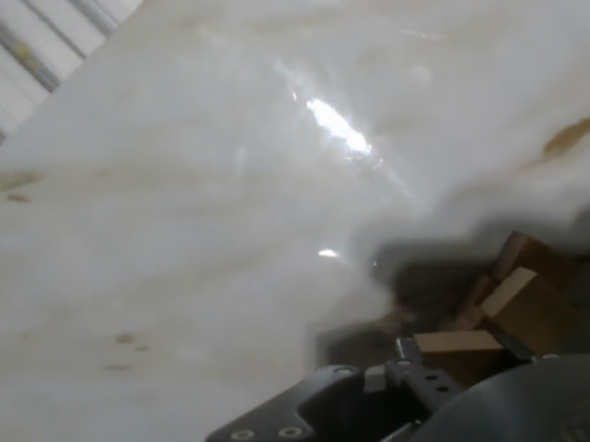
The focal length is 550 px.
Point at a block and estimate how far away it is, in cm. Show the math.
Location: (526, 307)
Endpoints: (501, 283), (560, 339)
Span in the image = sqrt((560 - 501)**2 + (339 - 283)**2) = 81 px
Real span ~ 3.7 cm
Distance = focal length * real span / span in the image = 550 * 3.7 / 81 = 25.1 cm
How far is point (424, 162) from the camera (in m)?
0.314
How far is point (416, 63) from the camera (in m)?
0.311
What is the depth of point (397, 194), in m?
0.315
